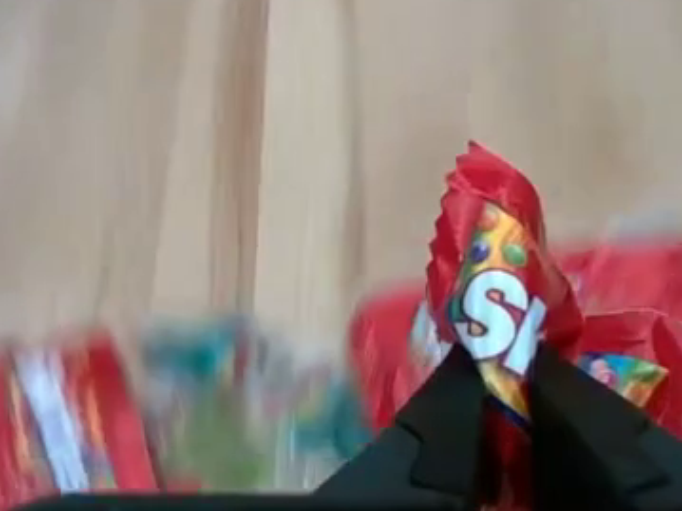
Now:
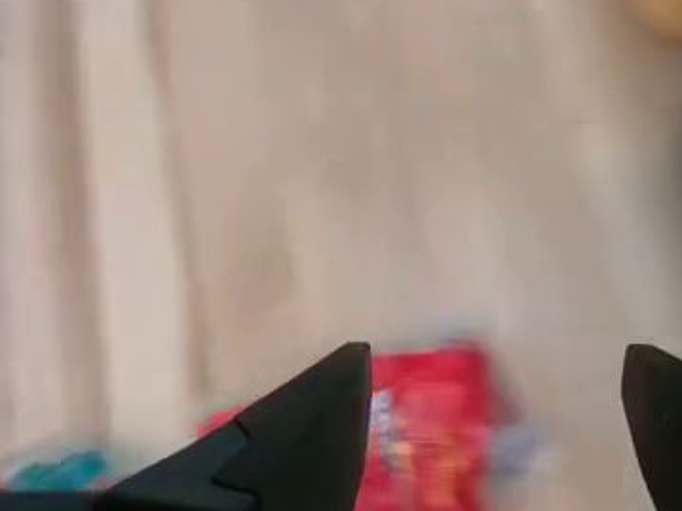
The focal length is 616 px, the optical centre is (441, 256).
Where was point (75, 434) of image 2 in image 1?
[215, 316]
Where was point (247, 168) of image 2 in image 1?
[427, 67]
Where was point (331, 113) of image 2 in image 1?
[520, 21]
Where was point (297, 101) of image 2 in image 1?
[484, 10]
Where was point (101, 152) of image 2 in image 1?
[279, 51]
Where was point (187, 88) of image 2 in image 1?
out of view
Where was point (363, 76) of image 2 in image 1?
out of view
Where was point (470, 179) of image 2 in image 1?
[674, 84]
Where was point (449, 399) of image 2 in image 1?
[657, 294]
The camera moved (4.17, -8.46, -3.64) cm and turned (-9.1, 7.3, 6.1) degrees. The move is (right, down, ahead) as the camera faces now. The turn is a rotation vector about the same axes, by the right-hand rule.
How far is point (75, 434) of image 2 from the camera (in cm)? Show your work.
Match in image 1: (215, 316)
Lens distortion: small
Corrected for the turn = (215, 316) rotated by (9.1, -7.3, -6.1) degrees = (126, 248)
Parallax in y = 248 - 434 = -186 px
Pixels from centre = 248 - 256 = -8 px
Depth = (focal length * move down - pixels from centre * move ahead) / parallax = (616 * (-8.46) - (-8) * (-3.64)) / (-186) = (-5211.36 - 29.12) / (-186) = -5240.48 / (-186) = 28.2 cm
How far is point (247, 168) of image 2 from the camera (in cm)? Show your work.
Match in image 1: (427, 67)
Lens distortion: small
Corrected for the turn = (427, 67) rotated by (9.1, -7.3, -6.1) degrees = (317, -43)
Parallax in y = -43 - 168 = -211 px
Pixels from centre = -43 - 256 = -299 px
Depth = (focal length * move down - pixels from centre * move ahead) / parallax = (616 * (-8.46) - (-299) * (-3.64)) / (-211) = (-5211.36 - 1088.36) / (-211) = -6299.72 / (-211) = 29.9 cm
